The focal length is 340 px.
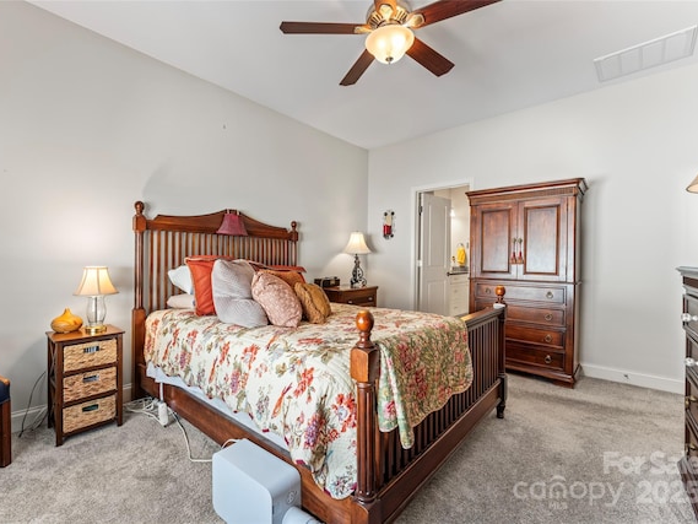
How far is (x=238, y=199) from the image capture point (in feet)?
11.3

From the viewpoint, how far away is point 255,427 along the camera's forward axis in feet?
5.65

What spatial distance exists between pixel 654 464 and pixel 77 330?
3622mm

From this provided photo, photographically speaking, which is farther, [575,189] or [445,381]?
[575,189]

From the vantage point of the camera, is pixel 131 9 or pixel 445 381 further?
pixel 131 9

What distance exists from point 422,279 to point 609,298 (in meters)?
2.05

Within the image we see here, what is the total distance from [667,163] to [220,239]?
13.6ft

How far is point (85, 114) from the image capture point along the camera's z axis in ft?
8.01

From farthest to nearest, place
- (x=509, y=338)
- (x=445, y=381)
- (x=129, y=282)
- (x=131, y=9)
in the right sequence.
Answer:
(x=509, y=338)
(x=129, y=282)
(x=131, y=9)
(x=445, y=381)

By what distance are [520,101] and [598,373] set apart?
2857 mm

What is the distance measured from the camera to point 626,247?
10.8ft

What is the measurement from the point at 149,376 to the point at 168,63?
8.60ft

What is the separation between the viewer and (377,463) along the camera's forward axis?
1345mm

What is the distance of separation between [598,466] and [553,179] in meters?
2.72

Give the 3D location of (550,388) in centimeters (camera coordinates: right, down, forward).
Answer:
(182, 115, 314)

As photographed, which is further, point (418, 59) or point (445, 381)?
point (418, 59)

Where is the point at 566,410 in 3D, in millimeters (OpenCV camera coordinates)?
(1673, 1148, 2680)

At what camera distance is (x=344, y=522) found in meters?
1.34

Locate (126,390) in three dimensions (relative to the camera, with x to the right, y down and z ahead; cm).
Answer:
(-178, 103, 265)

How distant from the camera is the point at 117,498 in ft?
5.23

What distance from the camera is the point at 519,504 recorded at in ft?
5.39

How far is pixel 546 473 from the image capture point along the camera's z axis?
6.19 ft

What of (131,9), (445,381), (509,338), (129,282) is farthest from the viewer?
(509,338)
